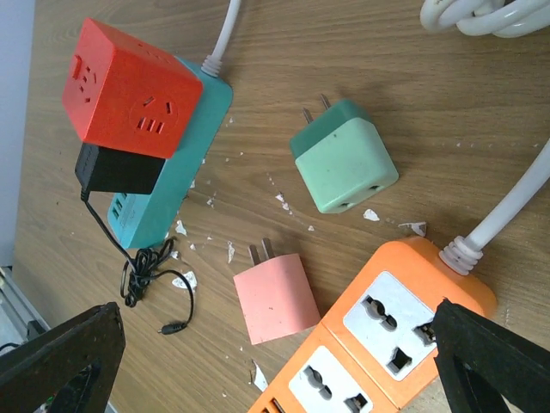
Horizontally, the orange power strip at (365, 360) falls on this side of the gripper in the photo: right
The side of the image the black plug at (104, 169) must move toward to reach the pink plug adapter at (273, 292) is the right.
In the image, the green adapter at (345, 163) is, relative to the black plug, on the right.
